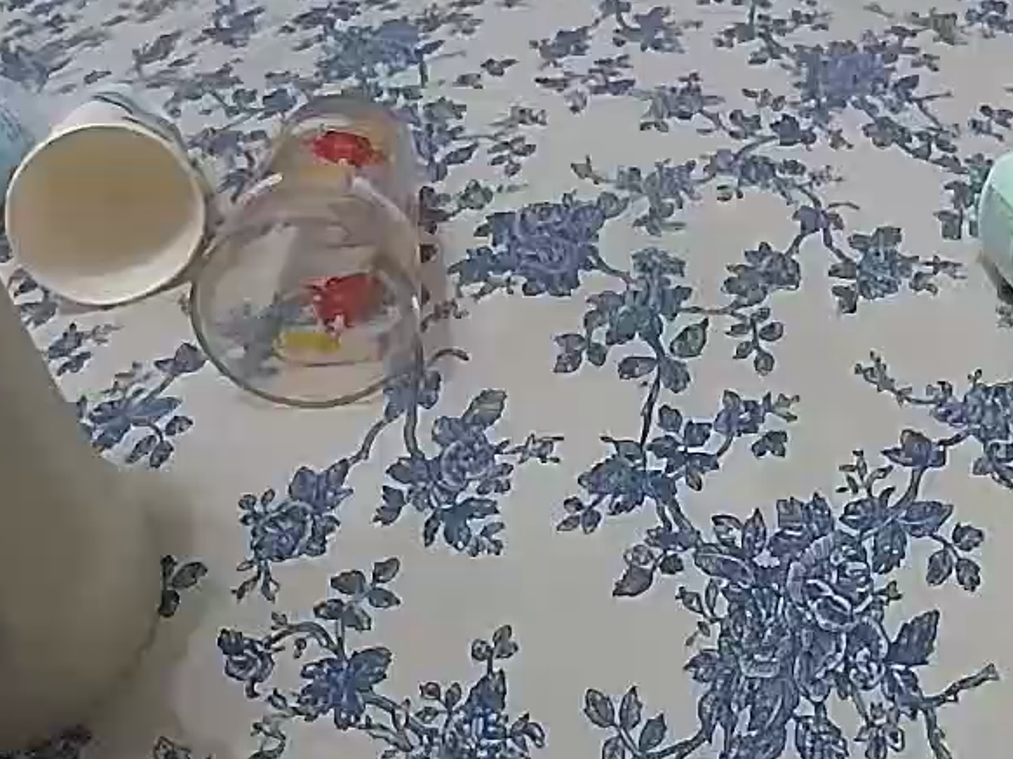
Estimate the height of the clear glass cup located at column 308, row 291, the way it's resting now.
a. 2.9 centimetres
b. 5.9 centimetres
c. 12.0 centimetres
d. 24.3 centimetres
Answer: b.
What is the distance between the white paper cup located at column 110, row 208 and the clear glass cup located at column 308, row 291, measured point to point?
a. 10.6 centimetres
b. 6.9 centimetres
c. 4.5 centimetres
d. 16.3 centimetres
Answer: a.
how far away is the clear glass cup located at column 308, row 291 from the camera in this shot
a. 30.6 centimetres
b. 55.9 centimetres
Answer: a.
